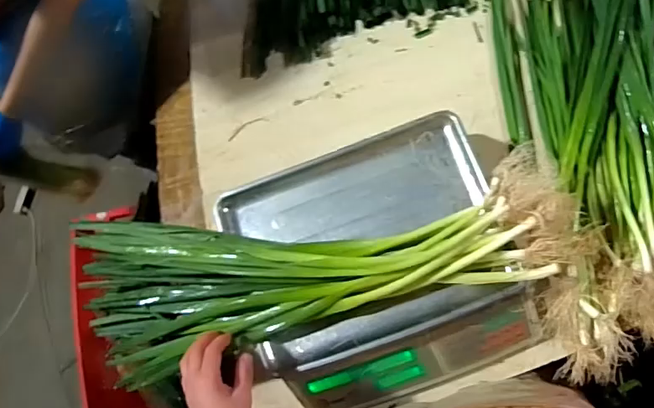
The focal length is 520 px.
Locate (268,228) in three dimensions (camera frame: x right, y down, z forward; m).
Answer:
(-0.074, 0.032, 0.656)

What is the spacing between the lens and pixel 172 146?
0.901 metres

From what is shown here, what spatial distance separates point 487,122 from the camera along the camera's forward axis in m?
0.755

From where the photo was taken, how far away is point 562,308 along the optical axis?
62.2 centimetres

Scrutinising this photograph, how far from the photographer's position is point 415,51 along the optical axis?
82.4 cm

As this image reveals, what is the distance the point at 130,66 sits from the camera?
1005 mm

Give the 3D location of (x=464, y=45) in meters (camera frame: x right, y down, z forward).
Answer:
(0.222, -0.259, 0.801)

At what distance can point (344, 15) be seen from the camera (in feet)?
2.766

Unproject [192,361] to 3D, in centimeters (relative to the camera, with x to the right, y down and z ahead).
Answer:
(-15.7, 17.5, 54.8)

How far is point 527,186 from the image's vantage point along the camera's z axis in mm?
537

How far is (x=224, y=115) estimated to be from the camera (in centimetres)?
87.9

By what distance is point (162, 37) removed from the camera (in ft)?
3.240
